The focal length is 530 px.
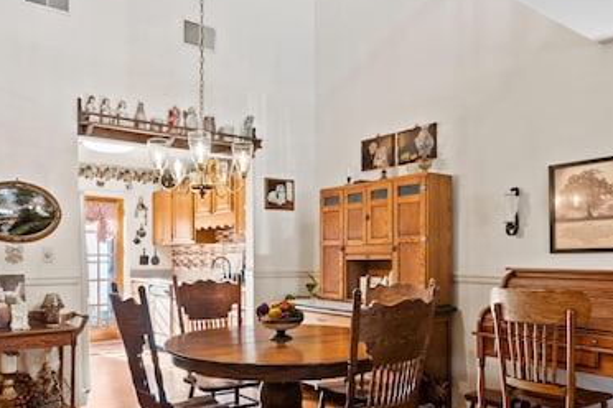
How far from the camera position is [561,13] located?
10.3 feet

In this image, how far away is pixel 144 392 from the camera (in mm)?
2321

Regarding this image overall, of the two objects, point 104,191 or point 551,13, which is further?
point 104,191

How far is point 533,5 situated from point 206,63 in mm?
2852

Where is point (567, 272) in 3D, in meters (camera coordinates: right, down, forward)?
(1.62, 0.44, 3.45)

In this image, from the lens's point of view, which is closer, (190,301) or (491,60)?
(190,301)

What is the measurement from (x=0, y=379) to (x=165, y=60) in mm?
2920

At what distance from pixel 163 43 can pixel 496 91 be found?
276 cm

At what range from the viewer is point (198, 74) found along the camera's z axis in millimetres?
4830

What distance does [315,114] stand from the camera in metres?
5.60

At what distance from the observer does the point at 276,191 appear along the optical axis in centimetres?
523

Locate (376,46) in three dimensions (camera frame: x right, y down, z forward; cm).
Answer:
(61, -141, 501)

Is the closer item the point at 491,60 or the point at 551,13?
the point at 551,13

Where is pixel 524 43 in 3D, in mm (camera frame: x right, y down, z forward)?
(1500, -1102, 3950)

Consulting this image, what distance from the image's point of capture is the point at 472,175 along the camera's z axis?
4.21 metres

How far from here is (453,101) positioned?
14.3ft

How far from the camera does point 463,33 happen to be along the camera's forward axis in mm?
4326

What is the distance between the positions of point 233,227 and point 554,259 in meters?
4.02

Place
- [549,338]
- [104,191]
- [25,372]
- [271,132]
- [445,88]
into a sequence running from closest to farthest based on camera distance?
[549,338]
[25,372]
[445,88]
[271,132]
[104,191]

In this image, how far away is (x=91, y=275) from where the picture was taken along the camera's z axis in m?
7.58

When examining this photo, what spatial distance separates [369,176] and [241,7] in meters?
2.06

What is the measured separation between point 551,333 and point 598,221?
83 centimetres

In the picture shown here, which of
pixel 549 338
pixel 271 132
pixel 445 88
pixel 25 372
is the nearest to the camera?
pixel 549 338
